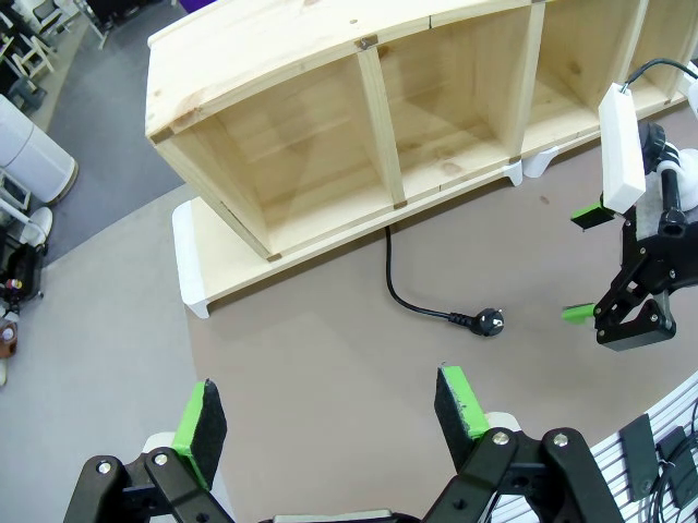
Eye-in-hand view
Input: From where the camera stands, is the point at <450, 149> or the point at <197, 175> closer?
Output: It's the point at <197, 175>.
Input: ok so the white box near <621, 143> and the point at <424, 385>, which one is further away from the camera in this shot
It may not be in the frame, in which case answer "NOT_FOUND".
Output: The point at <424, 385> is the more distant one.
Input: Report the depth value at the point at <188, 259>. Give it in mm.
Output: That's 597 millimeters.
